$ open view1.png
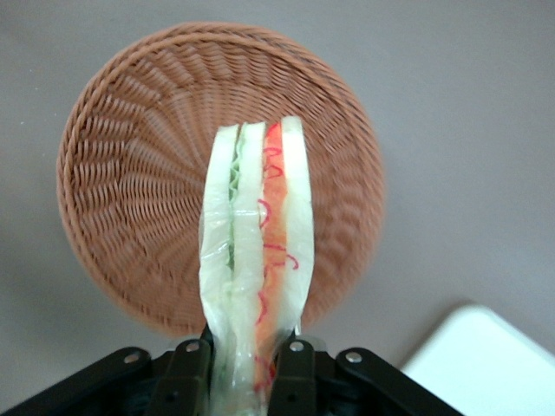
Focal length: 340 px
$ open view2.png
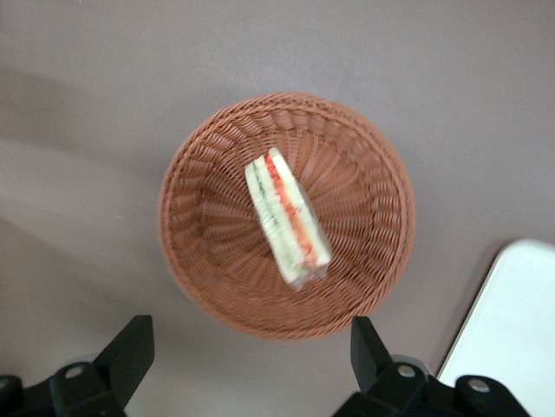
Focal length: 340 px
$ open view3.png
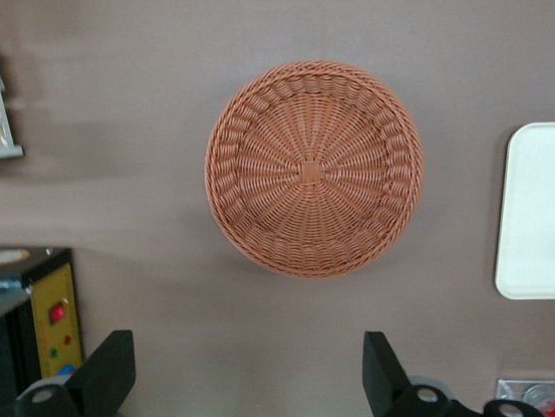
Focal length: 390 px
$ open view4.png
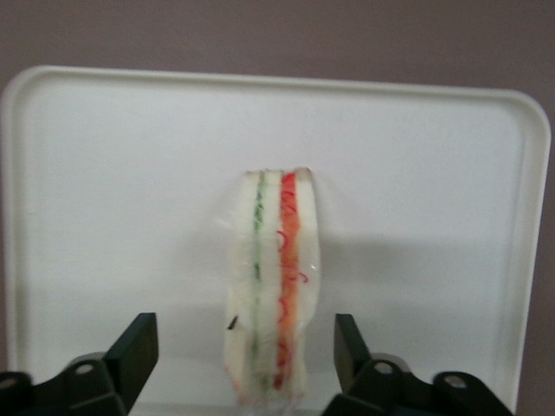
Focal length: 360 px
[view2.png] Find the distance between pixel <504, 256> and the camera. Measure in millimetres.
433 mm
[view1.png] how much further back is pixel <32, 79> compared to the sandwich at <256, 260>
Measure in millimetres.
196 mm
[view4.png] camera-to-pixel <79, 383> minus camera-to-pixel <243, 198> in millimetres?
-142 mm
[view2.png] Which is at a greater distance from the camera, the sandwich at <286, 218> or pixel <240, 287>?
Pixel <240, 287>
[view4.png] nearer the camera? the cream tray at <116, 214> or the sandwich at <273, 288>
The sandwich
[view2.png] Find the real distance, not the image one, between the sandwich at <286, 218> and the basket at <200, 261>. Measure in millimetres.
148 mm
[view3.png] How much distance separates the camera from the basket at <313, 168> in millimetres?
559 mm
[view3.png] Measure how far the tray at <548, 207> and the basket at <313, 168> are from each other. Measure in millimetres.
349 mm
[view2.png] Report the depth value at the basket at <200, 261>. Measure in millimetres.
424 mm
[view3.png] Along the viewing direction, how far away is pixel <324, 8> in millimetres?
526 mm
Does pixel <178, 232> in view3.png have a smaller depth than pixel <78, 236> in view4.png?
No
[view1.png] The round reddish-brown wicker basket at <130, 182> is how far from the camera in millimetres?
340 mm
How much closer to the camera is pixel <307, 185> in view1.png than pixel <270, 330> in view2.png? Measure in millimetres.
261 mm
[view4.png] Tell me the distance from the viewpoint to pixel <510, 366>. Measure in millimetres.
280 mm
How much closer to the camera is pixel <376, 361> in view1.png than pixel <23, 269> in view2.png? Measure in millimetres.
354 mm
